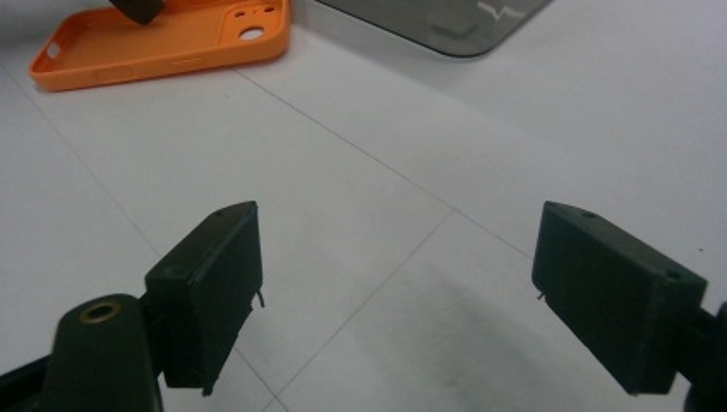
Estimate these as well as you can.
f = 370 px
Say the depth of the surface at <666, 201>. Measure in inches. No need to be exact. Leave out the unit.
6
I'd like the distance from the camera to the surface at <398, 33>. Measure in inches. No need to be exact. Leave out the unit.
9
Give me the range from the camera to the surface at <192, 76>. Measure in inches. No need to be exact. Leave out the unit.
8
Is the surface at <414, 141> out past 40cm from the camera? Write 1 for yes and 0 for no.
0
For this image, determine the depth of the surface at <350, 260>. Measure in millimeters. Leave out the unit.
140
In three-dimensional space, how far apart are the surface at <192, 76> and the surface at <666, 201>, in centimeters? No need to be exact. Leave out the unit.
24
